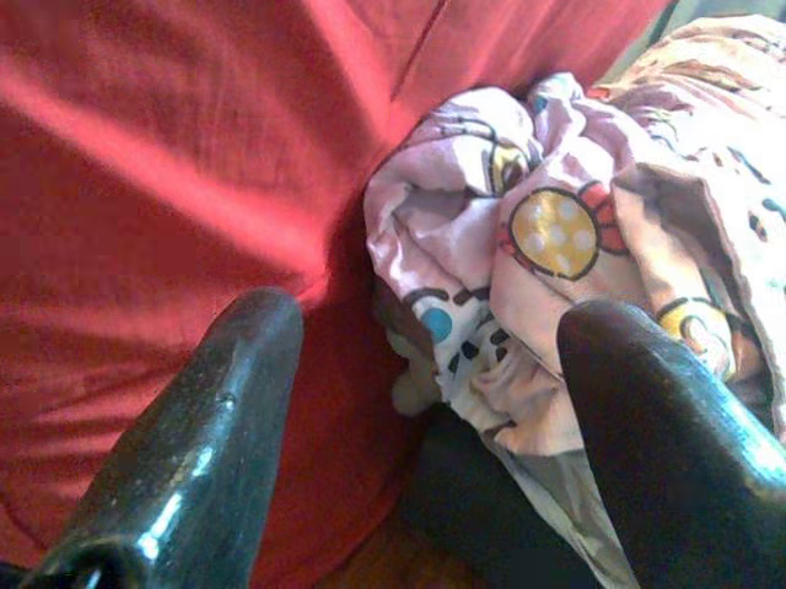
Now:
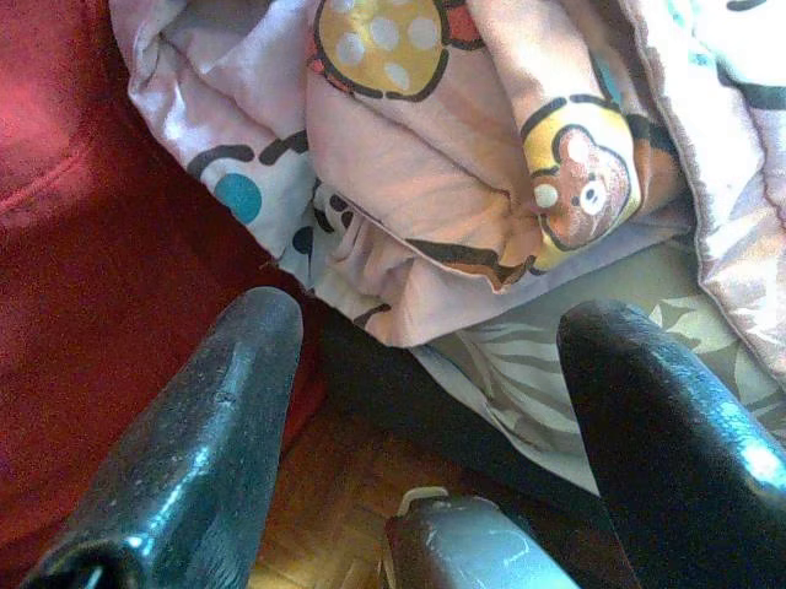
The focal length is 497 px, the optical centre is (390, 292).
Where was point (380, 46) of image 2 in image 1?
[554, 243]
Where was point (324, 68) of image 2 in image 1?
[515, 251]
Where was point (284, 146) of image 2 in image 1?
[469, 294]
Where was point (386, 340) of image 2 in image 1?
[518, 448]
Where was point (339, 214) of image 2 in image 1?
[494, 348]
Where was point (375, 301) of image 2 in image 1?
[503, 418]
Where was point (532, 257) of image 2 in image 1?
hidden
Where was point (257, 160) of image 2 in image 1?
[451, 301]
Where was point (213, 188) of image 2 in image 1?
[420, 316]
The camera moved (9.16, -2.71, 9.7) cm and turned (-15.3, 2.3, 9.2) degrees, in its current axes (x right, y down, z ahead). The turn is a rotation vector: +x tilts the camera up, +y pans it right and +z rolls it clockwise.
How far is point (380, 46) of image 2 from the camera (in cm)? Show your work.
In image 1: (554, 243)
Lens distortion: small
Without the rotation = (554, 243) rotated by (15.3, -2.3, -9.2) degrees = (522, 78)
Parallax in x = 522 - 380 = 142 px
Pixels from centre = 522 - 390 = 132 px
Depth = (focal length * move right - pixels from centre * move ahead) / parallax = (497 * 9.16 - 132 * 9.7) / 142 = (4552.52 - 1280.4) / 142 = 3272.12 / 142 = 23.0 cm
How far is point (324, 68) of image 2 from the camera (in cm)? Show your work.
In image 1: (515, 251)
Lens distortion: small
Without the rotation = (515, 251) rotated by (15.3, -2.3, -9.2) degrees = (482, 93)
Parallax in x = 482 - 324 = 158 px
Pixels from centre = 482 - 390 = 92 px
Depth = (focal length * move right - pixels from centre * move ahead) / parallax = (497 * 9.16 - 92 * 9.7) / 158 = (4552.52 - 892.4) / 158 = 3660.12 / 158 = 23.2 cm
